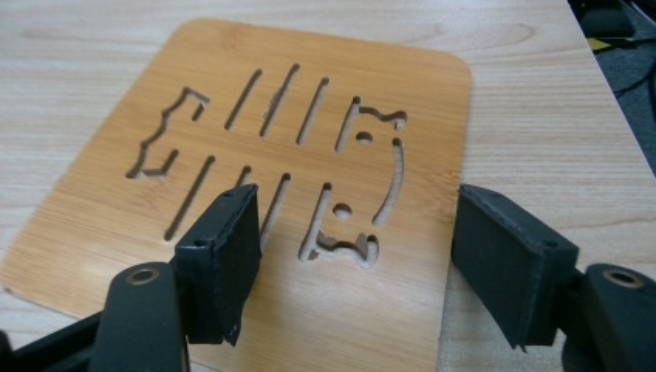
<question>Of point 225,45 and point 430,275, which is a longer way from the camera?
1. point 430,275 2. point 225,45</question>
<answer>2. point 225,45</answer>
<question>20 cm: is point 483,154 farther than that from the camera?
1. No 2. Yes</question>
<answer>1. No</answer>
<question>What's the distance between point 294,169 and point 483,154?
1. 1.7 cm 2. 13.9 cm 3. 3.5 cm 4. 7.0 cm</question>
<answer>4. 7.0 cm</answer>
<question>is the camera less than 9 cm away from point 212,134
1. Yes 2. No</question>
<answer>2. No</answer>
